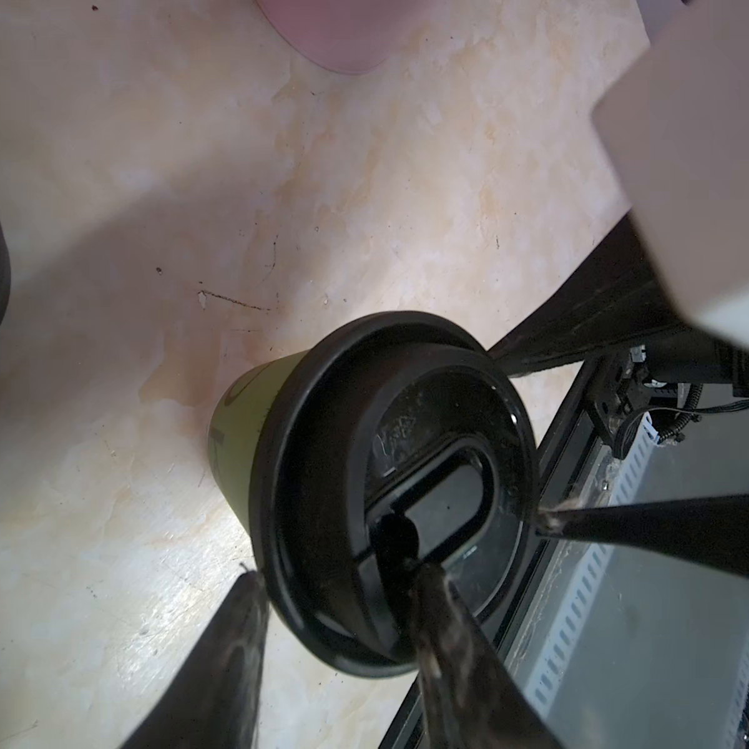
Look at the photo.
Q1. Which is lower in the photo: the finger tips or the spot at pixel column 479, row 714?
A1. The spot at pixel column 479, row 714.

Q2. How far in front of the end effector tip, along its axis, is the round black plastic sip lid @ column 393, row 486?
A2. 9 mm.

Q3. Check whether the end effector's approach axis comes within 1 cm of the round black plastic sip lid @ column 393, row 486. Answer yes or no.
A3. No.

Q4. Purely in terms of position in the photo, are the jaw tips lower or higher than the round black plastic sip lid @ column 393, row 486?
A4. Lower.

